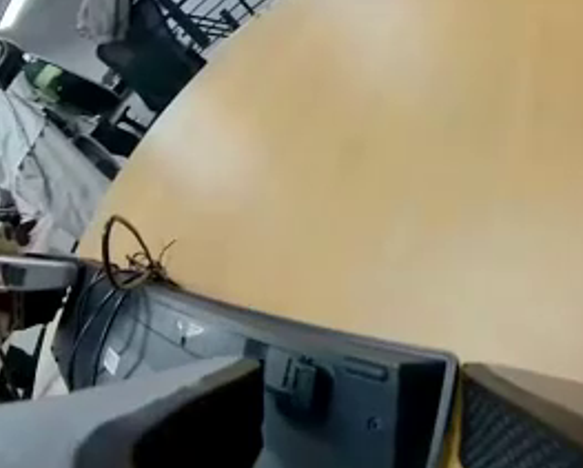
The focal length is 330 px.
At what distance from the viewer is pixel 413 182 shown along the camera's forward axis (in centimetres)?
15.9

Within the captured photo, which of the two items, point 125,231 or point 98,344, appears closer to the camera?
point 98,344

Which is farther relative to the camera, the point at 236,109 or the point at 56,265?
the point at 236,109

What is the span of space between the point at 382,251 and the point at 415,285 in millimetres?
25

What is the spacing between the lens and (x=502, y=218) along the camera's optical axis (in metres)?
0.118

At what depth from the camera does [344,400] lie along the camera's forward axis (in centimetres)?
10.2

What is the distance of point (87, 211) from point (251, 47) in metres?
0.925

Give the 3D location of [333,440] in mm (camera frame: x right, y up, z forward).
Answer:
(11, -67, 100)

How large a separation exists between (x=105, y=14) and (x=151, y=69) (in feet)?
1.411

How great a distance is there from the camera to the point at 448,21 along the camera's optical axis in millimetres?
207

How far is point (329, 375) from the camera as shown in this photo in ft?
0.369

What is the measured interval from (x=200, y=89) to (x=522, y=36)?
563mm

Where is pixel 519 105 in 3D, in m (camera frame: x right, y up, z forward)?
(0.113, 0.064, 0.134)

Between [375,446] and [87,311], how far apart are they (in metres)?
0.300

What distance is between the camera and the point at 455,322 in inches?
4.52

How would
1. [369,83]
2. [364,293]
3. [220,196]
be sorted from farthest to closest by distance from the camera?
[220,196] > [369,83] > [364,293]

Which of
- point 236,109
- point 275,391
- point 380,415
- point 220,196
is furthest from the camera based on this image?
point 236,109

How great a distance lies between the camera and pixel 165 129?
0.604 metres

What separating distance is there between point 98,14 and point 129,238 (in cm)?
199.1

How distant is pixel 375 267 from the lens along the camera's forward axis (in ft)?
0.499

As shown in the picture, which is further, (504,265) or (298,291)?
(298,291)

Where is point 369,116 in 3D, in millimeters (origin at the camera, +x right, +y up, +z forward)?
(51, 80, 212)

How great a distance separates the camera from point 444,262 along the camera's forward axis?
12.9cm
